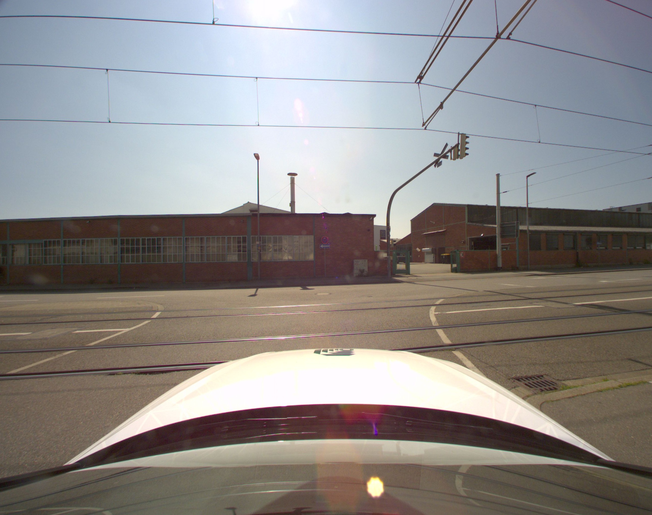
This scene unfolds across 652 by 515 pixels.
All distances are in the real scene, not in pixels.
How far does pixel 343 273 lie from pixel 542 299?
13.4 metres

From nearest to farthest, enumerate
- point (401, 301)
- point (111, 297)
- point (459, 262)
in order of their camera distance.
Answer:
point (401, 301)
point (111, 297)
point (459, 262)

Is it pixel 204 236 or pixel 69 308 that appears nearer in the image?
pixel 69 308

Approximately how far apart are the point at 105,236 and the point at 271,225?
42.6 feet

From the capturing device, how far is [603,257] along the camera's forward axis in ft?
88.5

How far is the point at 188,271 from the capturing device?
746 inches

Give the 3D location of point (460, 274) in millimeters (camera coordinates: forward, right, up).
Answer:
(20446, 10904, -1507)

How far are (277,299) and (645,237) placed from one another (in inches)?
1722

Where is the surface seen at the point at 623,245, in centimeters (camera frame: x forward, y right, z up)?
(2782, 3339, 123)

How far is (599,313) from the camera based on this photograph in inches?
239

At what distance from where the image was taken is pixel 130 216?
18.8 m

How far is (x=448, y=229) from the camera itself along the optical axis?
33.5 m

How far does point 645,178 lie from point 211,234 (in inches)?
1106

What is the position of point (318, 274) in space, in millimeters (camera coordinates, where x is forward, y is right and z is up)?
(19717, -986, -1487)

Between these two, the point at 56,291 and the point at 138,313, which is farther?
the point at 56,291

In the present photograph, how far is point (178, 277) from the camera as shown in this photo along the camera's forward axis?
18954 mm

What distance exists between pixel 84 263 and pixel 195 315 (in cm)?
2025

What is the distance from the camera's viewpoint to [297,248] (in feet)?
64.0

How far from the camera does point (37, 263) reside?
65.3 feet

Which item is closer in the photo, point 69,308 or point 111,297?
point 69,308

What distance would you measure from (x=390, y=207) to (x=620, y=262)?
29918 millimetres

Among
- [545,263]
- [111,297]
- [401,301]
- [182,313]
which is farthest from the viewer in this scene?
[545,263]

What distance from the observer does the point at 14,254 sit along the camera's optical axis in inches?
798
